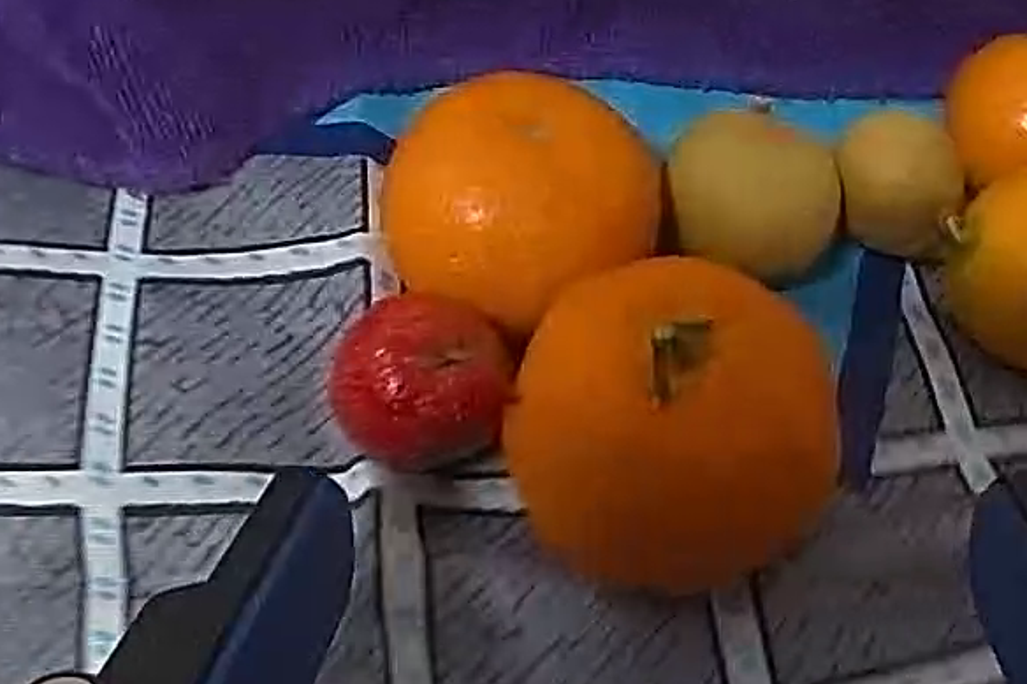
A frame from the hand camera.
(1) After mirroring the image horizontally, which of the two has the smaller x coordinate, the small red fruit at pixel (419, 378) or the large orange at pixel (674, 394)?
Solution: the large orange
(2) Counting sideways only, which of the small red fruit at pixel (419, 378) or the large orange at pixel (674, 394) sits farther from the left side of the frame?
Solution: the large orange
